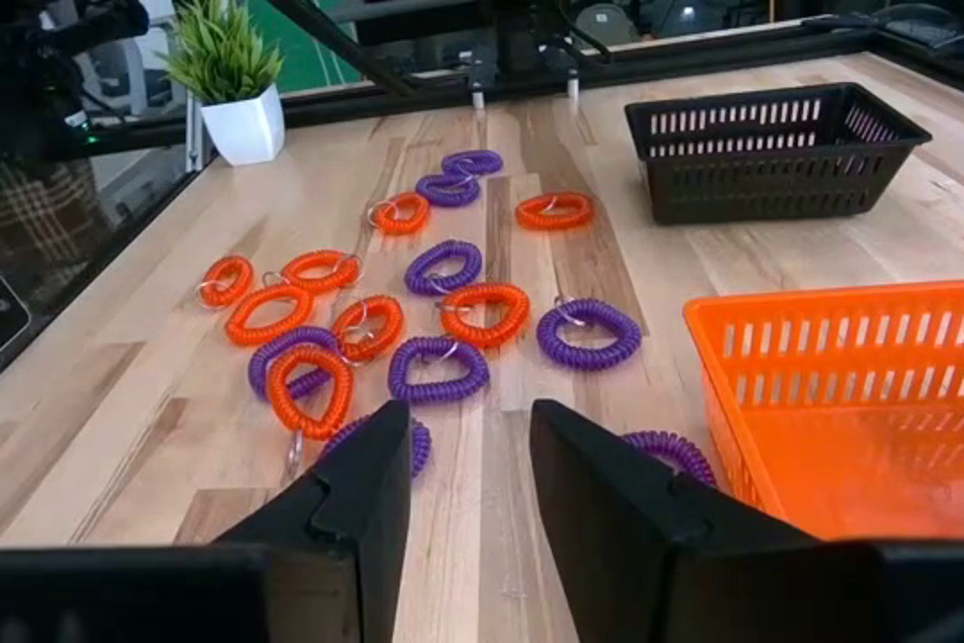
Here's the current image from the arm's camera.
the purple spring keychain near (432, 284) depth from viewpoint (cm) ... 37
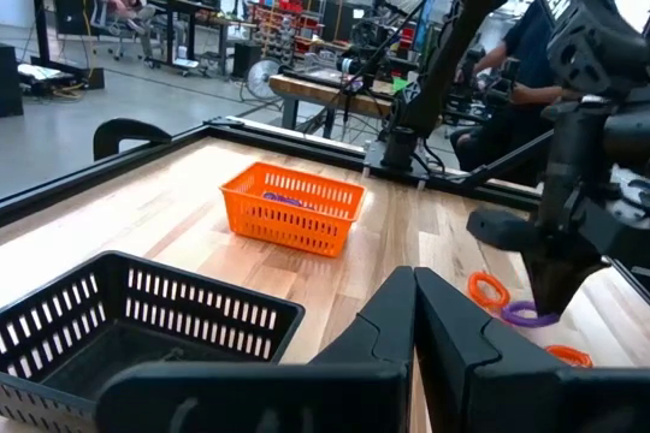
the black basket near (130, 312) depth from viewpoint (cm) ... 29
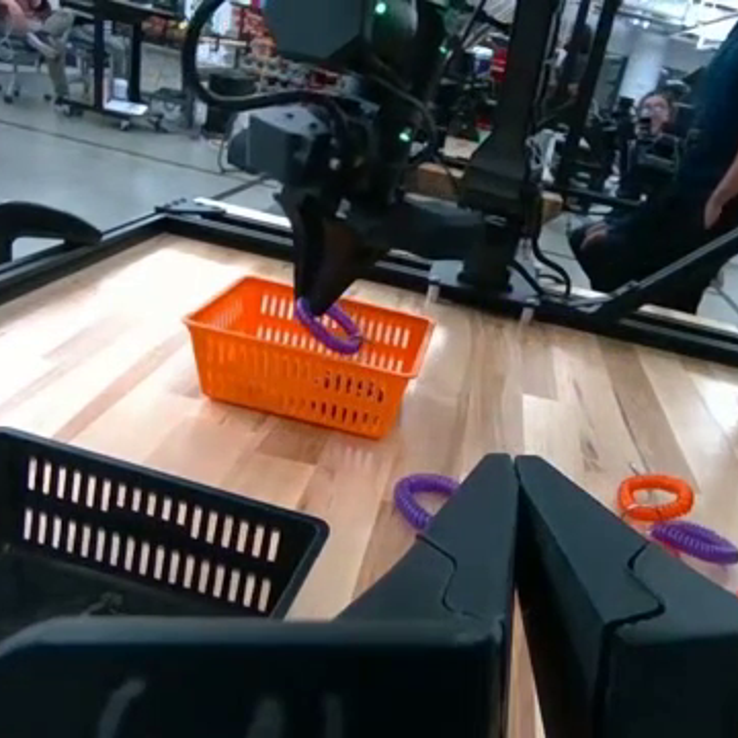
the purple spring keychain near (419, 482) depth from viewpoint (cm) ... 41
